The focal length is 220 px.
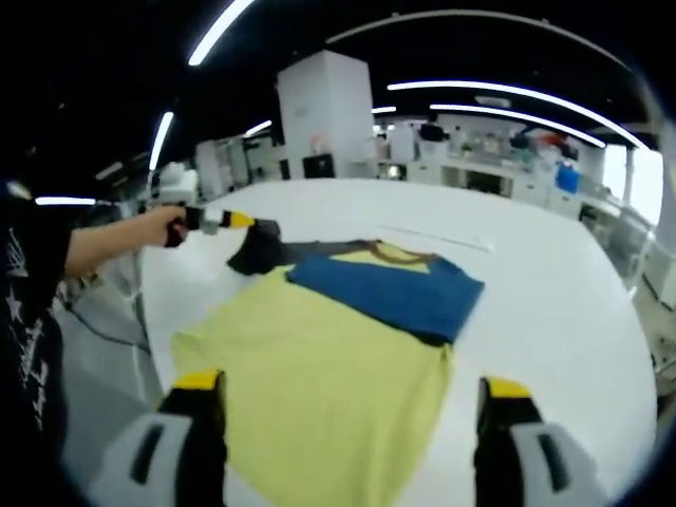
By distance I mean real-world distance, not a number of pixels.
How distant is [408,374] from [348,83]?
3434 millimetres

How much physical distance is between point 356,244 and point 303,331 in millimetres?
244

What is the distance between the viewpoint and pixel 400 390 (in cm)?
19.2

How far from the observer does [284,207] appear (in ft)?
2.76

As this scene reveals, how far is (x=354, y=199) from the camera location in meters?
0.83

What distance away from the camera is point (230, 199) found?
1325 millimetres

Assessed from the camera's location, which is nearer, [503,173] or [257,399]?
[257,399]

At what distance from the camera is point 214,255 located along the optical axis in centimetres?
52.7

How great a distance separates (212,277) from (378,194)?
680 mm

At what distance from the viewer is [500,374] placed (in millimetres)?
182

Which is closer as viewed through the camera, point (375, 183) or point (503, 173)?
point (375, 183)

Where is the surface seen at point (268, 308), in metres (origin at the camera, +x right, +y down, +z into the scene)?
(-0.119, 0.054, 0.320)

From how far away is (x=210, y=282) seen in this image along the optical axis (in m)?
0.41

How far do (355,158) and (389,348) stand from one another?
9.700 ft

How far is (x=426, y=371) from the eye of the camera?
0.20 meters

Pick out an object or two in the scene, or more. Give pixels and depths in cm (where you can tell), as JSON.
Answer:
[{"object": "white table", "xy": [549, 306]}, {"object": "garment", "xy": [327, 370], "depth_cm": 22.4}, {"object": "blue sleeve", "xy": [391, 290], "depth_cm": 32.3}]

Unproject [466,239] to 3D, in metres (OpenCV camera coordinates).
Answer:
(0.273, -0.079, 0.454)

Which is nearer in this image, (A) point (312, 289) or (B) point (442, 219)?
(A) point (312, 289)
